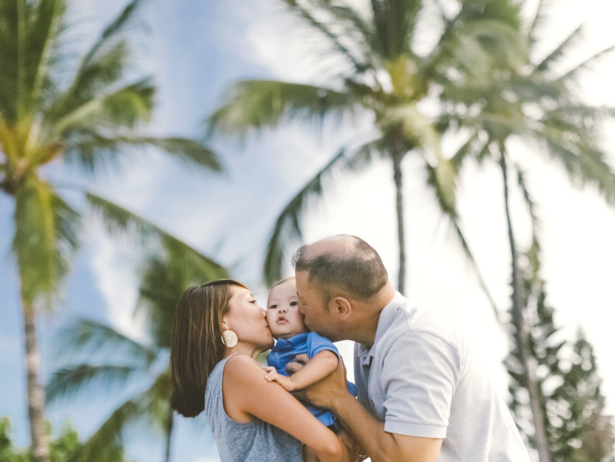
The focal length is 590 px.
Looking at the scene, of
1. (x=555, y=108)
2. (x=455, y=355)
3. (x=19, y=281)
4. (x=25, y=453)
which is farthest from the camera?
(x=25, y=453)

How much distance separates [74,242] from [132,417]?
4.75m

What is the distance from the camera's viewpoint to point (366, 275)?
2.75 meters

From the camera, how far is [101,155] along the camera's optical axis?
1278 cm

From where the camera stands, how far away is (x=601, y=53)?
46.6 feet

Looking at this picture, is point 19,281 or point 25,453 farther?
point 25,453

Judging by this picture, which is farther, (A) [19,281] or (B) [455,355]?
(A) [19,281]

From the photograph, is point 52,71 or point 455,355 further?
point 52,71

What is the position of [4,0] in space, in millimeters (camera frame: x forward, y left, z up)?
(11316, 5742, 4345)

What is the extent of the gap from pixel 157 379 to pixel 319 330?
41.8ft

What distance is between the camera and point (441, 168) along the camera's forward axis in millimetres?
10692

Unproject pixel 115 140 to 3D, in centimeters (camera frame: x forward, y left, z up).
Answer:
(1288, 415, 195)

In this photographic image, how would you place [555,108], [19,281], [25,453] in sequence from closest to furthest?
1. [19,281]
2. [555,108]
3. [25,453]

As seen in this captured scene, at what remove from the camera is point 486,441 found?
8.27ft

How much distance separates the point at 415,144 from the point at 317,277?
31.8ft

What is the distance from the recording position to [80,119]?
1252 centimetres

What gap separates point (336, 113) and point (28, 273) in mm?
6503

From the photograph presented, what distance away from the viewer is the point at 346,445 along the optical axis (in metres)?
2.52

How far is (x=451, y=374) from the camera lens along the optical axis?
2445 mm

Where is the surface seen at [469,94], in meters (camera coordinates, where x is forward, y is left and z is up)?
(11.49, -3.13, 2.63)

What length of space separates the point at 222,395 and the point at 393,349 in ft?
2.60

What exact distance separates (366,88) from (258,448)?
10334 millimetres

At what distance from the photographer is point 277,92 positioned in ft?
38.6
